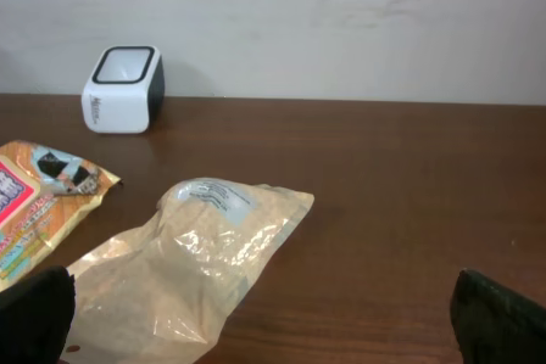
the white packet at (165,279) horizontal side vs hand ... Left
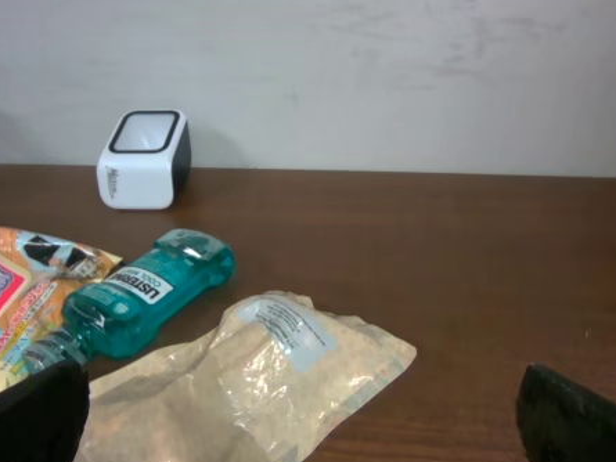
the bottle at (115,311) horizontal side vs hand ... Left
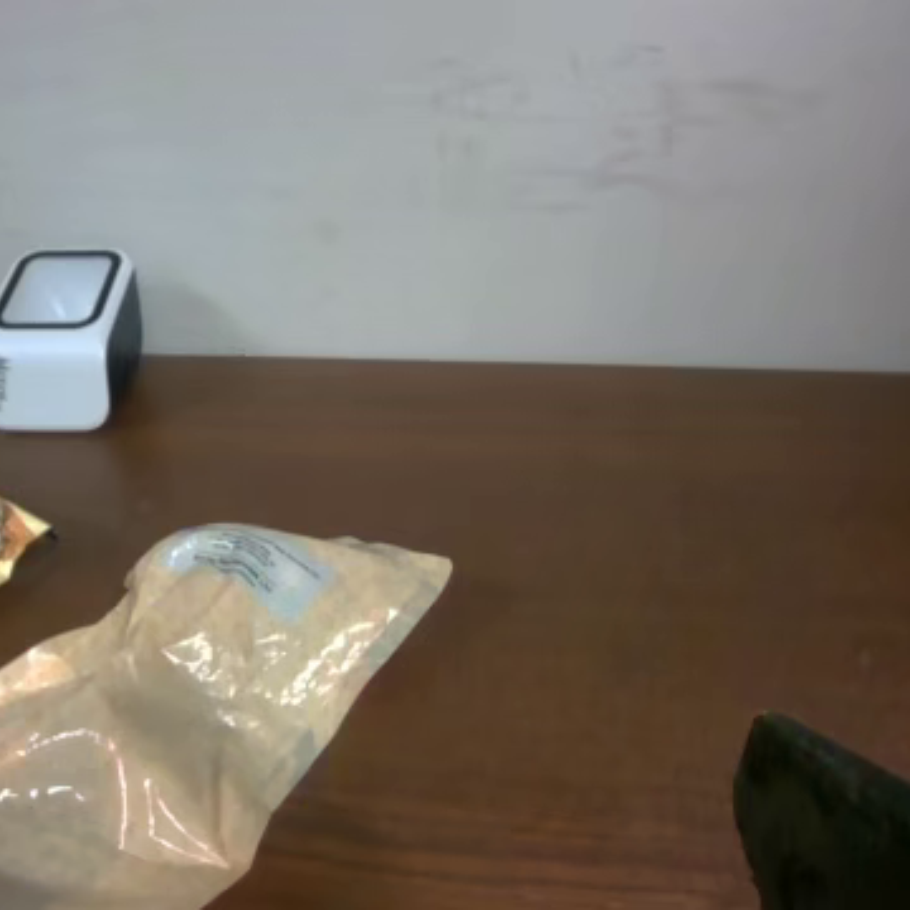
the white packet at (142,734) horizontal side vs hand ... Left
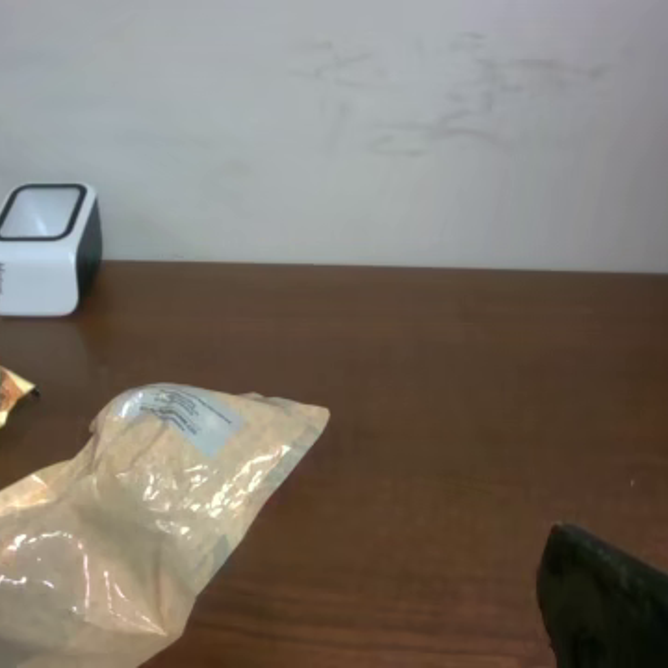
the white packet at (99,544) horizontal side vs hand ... Left
